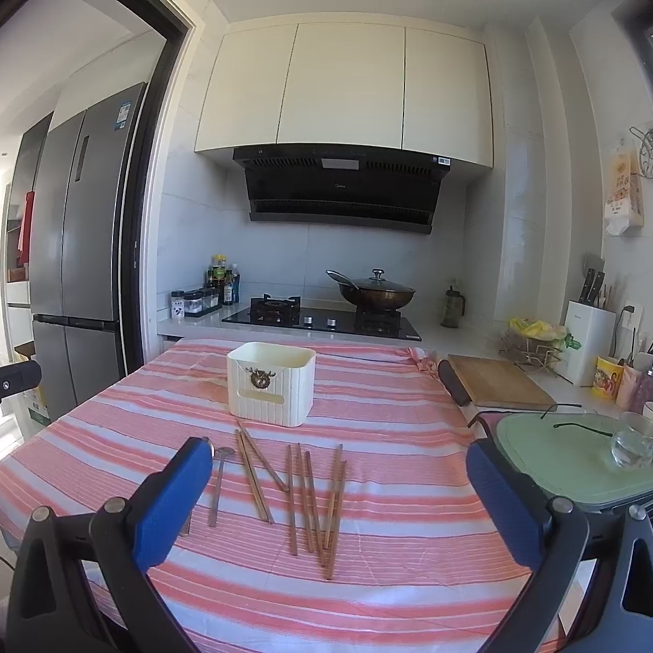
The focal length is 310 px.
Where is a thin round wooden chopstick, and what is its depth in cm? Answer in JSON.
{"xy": [338, 502], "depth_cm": 40.0}
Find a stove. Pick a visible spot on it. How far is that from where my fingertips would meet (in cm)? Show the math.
Where the fingertips would meet: pixel (340, 432), depth ~ 12.9 cm
Stove: pixel (268, 311), depth ~ 126.5 cm
Ahead = object depth - fingertip depth = 126.5 - 12.9 = 113.6 cm
Right of the fingertips ~ -28.8 cm
Down from the fingertips ~ -18.6 cm
Straight-line distance = sqrt(ahead**2 + right**2 + down**2) = sqrt(113.6**2 + (-28.8)**2 + (-18.6)**2) = 118.7 cm
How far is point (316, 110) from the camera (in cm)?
97.6
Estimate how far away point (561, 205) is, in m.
0.791
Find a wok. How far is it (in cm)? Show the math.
Pixel: (374, 293)
Opposite edges: (339, 289), (413, 289)
Size in pixels = 413 - 339 = 74 px
Physical size ~ 29.7 cm
Depth = focal length * physical size / size in pixels = 310 * 29.7 / 74 = 124.4 cm
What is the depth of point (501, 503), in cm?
7.9
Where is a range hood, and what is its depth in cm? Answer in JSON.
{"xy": [297, 182], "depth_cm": 125.2}
